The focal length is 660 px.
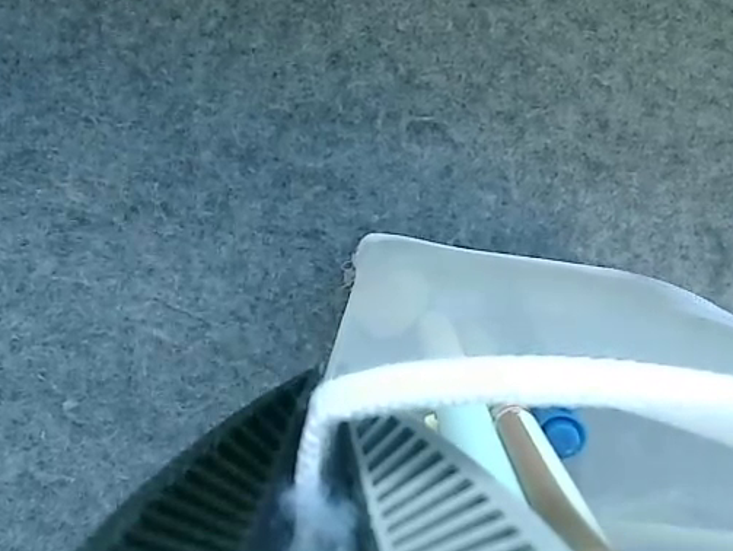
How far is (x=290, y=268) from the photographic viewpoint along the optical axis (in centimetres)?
27.5

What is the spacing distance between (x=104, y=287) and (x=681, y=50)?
0.272 meters

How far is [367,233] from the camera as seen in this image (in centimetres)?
28.1

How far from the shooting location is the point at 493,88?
0.291 metres

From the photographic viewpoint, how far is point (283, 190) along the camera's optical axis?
0.276m

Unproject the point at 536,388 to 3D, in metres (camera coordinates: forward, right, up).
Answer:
(0.101, 0.026, -0.017)

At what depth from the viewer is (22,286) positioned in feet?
0.850

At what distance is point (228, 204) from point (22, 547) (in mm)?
160

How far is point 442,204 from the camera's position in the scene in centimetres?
28.6

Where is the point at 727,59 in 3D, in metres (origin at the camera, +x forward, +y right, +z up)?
(0.308, 0.163, 0.098)

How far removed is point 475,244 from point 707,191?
0.110m

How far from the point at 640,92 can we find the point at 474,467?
252mm

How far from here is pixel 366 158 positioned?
282 millimetres

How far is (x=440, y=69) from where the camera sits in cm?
28.8

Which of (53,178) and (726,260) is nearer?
(53,178)

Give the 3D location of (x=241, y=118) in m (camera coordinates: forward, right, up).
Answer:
(0.274, -0.052, 0.065)

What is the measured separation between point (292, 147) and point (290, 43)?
4.4cm

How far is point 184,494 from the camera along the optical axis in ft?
0.310

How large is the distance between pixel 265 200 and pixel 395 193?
0.055 m
